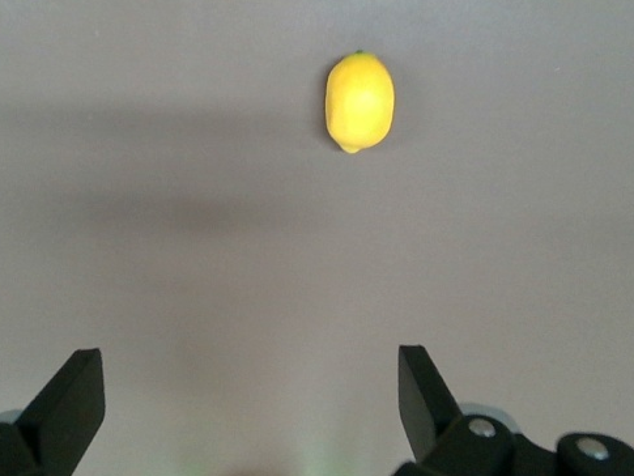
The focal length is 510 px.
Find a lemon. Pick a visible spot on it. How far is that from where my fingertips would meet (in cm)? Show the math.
Where the fingertips would meet: at (251, 356), depth ≈ 16.4 cm
Lemon: at (361, 88), depth ≈ 43.3 cm
Ahead = object depth − fingertip depth = 43.3 − 16.4 = 26.9 cm
Right of the fingertips ≈ 7.6 cm
Down from the fingertips ≈ -13.1 cm
Total distance = √(ahead² + right² + down²) = √(26.9² + 7.6² + (-13.1)²) = 30.9 cm
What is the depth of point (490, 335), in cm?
55.5
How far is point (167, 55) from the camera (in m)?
0.490
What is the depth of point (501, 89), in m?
0.486
